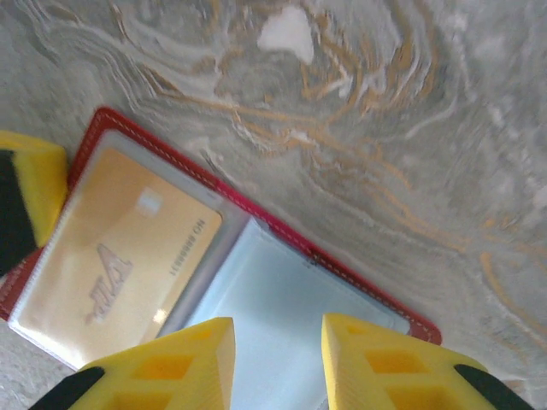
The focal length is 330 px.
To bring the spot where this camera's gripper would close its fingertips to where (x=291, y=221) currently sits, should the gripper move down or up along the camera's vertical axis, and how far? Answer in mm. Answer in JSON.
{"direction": "up", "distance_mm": 29}

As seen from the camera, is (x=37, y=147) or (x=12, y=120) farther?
(x=12, y=120)

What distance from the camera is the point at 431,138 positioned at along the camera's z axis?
117mm

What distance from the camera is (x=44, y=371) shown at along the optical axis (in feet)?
0.514

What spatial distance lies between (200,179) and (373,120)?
0.224ft

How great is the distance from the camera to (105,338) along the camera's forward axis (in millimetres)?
133

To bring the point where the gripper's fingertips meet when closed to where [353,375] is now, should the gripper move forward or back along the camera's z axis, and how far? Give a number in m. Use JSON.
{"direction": "back", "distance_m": 0.032}

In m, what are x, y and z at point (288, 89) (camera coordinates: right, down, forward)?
(0.005, -0.043, 0.123)

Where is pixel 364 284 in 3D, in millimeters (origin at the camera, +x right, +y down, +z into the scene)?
(34, 30, 126)

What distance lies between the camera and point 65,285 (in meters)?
0.136

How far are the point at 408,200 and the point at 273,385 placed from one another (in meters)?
0.086

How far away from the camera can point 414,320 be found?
12.4 cm

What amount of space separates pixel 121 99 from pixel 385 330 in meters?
0.127

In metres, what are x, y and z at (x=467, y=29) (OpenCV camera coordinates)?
(0.065, -0.059, 0.111)

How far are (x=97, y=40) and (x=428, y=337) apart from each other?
0.570 feet

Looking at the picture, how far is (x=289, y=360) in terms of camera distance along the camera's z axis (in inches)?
4.93

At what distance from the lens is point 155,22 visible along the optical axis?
0.128 m

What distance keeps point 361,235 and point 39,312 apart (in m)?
0.136

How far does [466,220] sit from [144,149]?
0.125 m

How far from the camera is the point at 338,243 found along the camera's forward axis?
12.6cm

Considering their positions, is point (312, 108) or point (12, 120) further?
point (12, 120)

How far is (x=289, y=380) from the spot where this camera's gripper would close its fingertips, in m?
0.045

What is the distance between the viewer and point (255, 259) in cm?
12.8

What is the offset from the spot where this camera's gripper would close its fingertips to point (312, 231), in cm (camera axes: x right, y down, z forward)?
(1.3, -2.6, 3.4)
